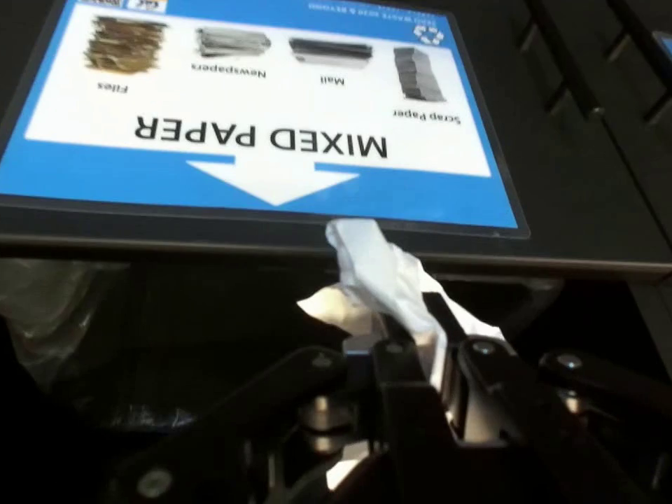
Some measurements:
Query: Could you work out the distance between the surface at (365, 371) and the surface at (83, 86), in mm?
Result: Close to 262 millimetres.
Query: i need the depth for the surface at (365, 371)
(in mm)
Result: About 122 millimetres.
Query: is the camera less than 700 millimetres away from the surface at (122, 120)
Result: yep
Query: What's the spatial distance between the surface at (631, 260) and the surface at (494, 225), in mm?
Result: Around 84 millimetres, point to point.
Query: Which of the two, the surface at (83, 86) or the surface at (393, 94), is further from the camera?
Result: That would be the surface at (393, 94).
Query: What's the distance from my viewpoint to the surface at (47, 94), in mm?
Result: I'd say 284 millimetres.
